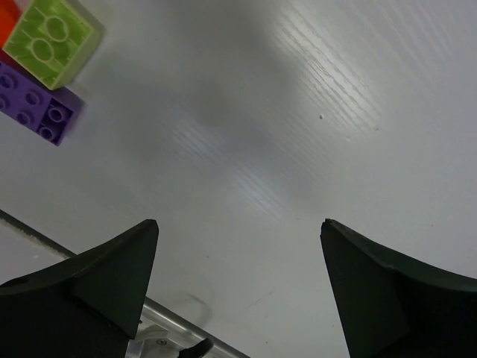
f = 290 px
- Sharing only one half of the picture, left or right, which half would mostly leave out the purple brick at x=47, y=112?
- right
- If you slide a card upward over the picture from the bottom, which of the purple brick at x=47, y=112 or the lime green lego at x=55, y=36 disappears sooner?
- the purple brick
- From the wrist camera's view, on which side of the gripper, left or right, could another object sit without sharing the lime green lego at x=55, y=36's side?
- right
